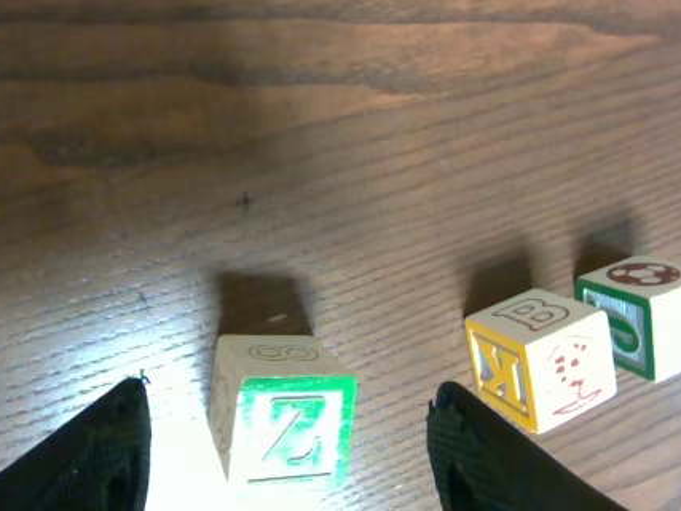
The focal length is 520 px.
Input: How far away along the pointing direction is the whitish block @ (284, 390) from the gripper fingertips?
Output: 0.019 m
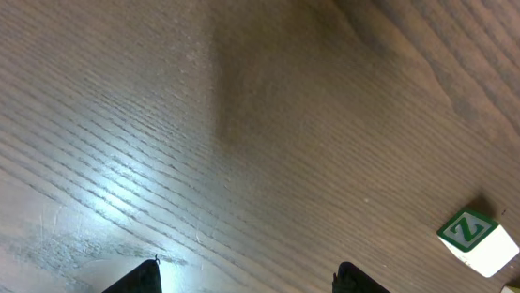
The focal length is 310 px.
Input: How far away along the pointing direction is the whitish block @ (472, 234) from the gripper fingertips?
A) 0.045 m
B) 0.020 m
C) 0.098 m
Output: C)
